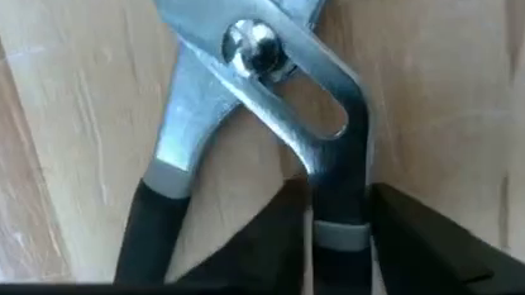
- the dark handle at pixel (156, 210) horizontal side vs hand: left
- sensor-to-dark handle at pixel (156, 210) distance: 0.100 m
